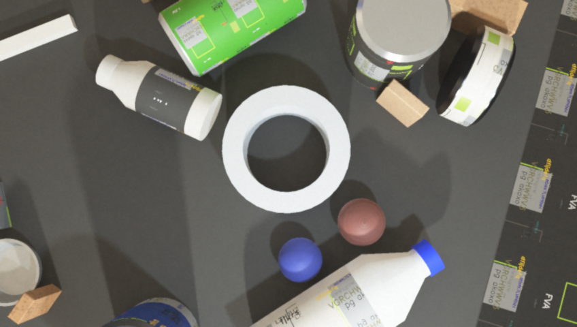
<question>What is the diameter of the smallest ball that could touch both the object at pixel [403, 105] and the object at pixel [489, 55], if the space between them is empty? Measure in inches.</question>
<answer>Around 0.5 inches</answer>
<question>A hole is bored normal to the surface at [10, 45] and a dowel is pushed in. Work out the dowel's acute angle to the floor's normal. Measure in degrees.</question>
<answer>Around 0°</answer>
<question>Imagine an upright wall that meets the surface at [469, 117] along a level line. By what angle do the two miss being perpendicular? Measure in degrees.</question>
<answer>Around 70°</answer>
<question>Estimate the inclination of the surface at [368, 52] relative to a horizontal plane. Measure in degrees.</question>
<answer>Around 90°</answer>
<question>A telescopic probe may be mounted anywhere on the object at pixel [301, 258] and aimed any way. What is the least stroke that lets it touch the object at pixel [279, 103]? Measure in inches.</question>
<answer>Around 0.9 inches</answer>
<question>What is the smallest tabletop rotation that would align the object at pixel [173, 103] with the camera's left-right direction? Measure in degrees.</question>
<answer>Around 24°</answer>
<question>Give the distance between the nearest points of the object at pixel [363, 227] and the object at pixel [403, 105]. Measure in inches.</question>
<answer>Around 3.1 inches</answer>
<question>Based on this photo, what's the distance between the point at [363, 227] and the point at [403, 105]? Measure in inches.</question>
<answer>Around 4.4 inches</answer>
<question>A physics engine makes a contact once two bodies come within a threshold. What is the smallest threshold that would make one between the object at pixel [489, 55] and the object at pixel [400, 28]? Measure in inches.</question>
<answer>Around 1.0 inches</answer>
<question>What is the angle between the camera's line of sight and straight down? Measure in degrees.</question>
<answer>Around 5°</answer>
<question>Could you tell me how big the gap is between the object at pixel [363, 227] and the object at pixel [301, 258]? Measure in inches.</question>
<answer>Around 0.9 inches</answer>
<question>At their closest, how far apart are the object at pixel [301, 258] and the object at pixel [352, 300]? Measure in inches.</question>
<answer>Around 0.2 inches</answer>
